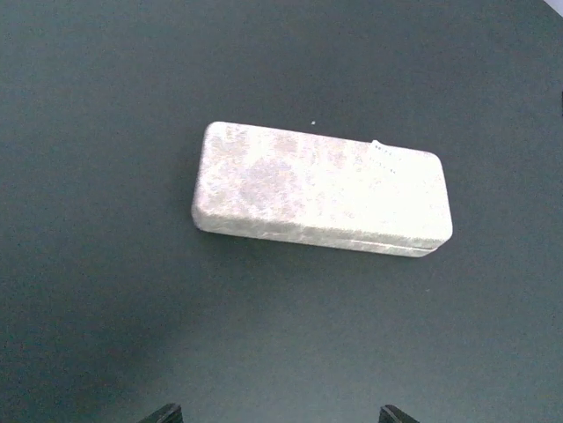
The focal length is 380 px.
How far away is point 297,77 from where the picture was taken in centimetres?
31.2

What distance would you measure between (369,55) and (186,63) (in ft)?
0.522

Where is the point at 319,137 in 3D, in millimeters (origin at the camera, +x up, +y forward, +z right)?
(47, 247, 25)

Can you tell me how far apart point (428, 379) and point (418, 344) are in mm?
20

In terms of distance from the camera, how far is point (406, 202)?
0.786 feet

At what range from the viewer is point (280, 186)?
0.225 meters

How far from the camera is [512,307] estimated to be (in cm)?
25.9

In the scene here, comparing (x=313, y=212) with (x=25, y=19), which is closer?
(x=313, y=212)

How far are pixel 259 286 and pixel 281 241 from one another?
33mm

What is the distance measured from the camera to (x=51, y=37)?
28.3cm

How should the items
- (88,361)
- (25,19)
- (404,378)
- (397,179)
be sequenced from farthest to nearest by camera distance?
(25,19) > (397,179) > (404,378) > (88,361)

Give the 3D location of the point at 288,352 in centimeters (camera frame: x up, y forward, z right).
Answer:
(-8.1, 21.9, 0.4)

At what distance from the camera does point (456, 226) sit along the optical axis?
0.278 m

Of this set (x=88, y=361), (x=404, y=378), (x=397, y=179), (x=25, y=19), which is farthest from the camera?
(x=25, y=19)

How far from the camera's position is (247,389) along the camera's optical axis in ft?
0.676

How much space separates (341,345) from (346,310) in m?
0.021

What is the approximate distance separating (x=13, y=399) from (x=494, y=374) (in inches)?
10.61

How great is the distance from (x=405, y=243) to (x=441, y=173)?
57 mm

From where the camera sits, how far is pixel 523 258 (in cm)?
27.8

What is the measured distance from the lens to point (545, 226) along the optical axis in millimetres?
296

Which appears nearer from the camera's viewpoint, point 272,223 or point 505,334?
point 272,223

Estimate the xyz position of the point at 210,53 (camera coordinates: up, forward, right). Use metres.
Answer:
(0.126, 0.305, -0.056)

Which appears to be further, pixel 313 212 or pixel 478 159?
pixel 478 159
